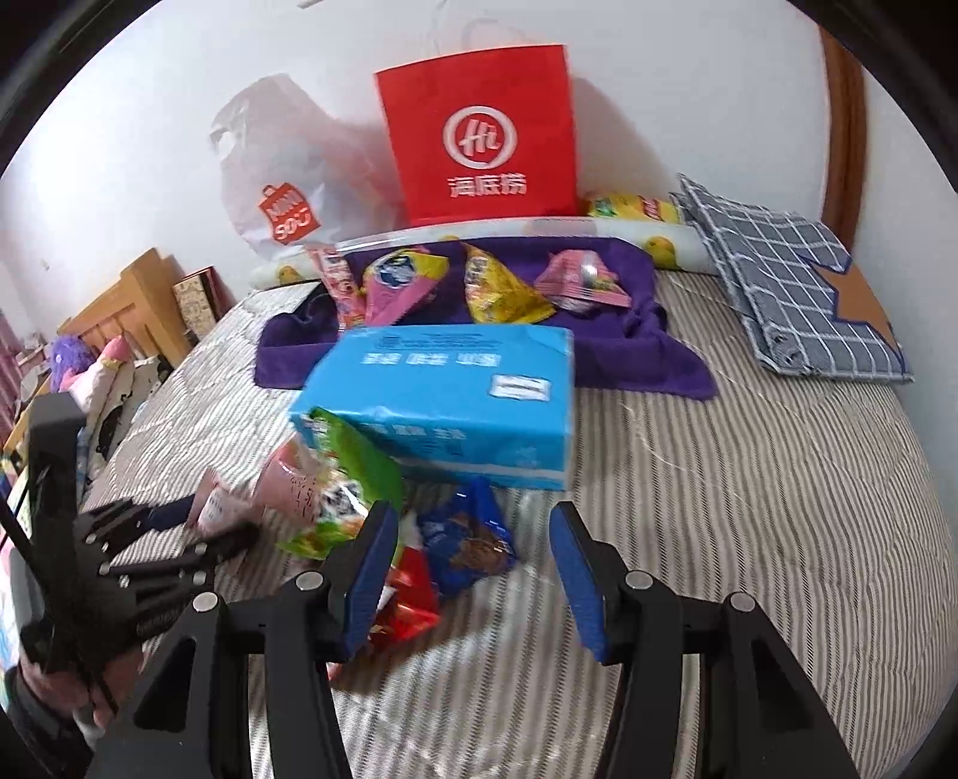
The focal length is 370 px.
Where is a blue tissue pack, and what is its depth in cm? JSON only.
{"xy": [457, 401], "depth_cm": 17.8}
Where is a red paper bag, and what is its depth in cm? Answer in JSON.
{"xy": [480, 125], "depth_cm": 33.2}
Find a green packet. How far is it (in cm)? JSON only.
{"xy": [357, 477], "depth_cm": 15.3}
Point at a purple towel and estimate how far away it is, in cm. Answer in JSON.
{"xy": [623, 350], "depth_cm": 22.6}
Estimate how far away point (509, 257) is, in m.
0.387
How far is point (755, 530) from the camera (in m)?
0.159
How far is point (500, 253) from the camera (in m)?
0.387
